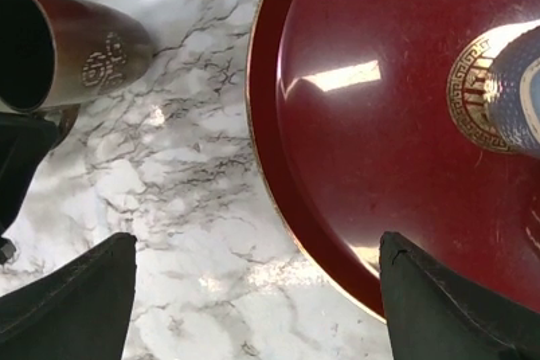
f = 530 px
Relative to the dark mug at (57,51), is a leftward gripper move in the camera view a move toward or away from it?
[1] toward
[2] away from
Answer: [1]
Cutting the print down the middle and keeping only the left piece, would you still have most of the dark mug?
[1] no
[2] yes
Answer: [2]
